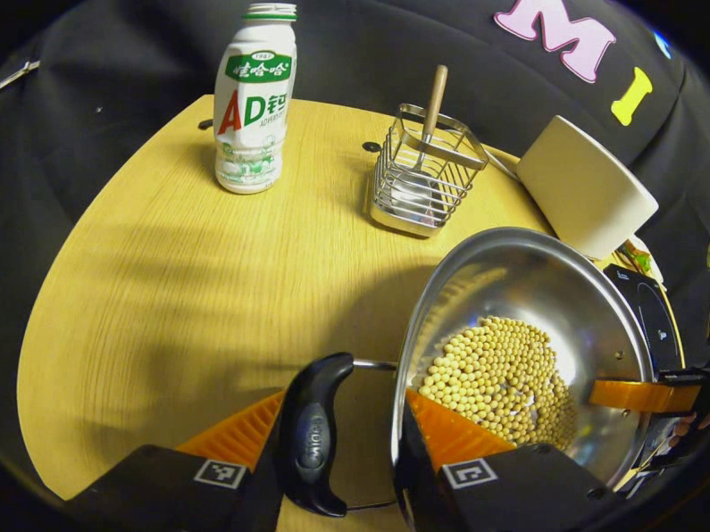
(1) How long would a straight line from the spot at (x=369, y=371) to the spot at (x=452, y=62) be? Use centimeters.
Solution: 55.4
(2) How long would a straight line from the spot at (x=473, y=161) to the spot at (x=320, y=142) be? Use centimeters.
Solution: 21.2
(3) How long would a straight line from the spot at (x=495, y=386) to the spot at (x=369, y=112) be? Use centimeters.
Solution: 49.7
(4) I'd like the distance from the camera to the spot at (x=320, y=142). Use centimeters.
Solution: 32.4
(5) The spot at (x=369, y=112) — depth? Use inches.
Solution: 17.4
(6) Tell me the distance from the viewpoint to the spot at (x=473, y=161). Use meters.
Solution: 0.181
